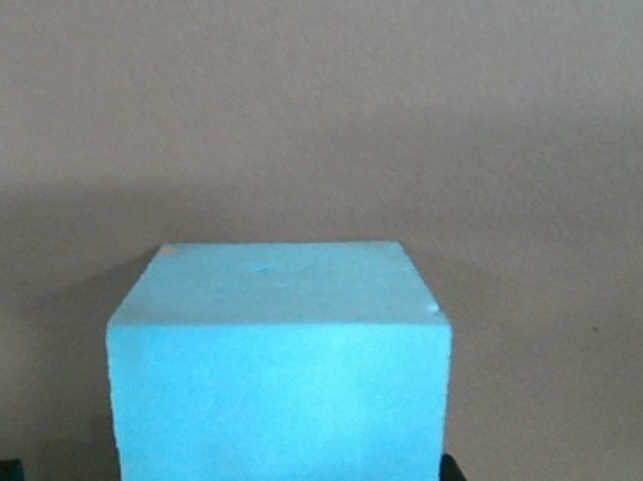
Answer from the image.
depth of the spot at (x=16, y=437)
roughly 0.182 meters
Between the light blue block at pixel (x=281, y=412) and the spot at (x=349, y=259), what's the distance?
roughly 0.046 meters
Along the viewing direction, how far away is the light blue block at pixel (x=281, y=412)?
roughly 0.125 meters
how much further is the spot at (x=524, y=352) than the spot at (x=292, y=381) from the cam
roughly 0.064 meters
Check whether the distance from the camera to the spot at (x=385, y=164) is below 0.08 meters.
no
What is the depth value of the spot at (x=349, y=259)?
roughly 0.160 meters
